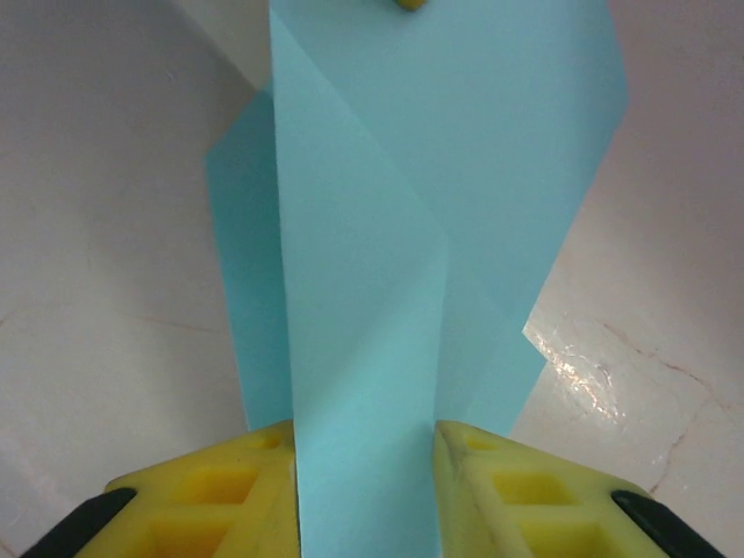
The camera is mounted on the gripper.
- What planar move lines the claw up with the paper at pixel (445,130), no forward motion? Use millimetres. Leave out the unit. Positive means right and down.
= +21, -51
- Determine the axial distance between the fingertips and the paper at pixel (445,130). Use millimetres. Leave out the unit.
= 73
